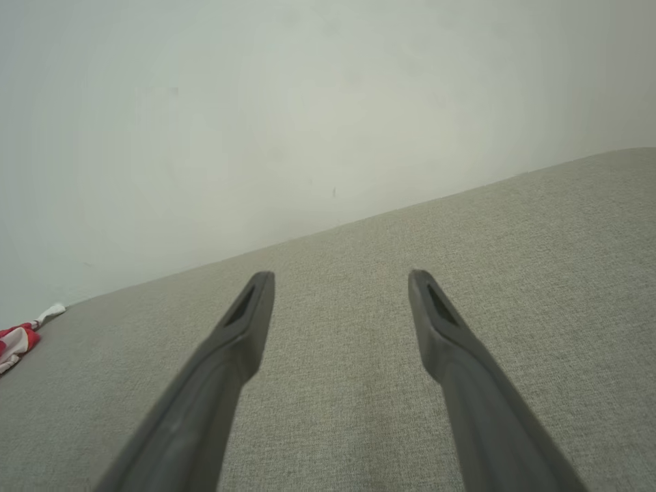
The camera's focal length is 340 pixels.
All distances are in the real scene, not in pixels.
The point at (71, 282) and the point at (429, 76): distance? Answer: 824 mm
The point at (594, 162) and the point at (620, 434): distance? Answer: 360 mm
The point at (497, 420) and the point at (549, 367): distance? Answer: 156 mm
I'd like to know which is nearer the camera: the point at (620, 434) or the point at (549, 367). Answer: the point at (620, 434)
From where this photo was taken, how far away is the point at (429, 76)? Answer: 495 mm
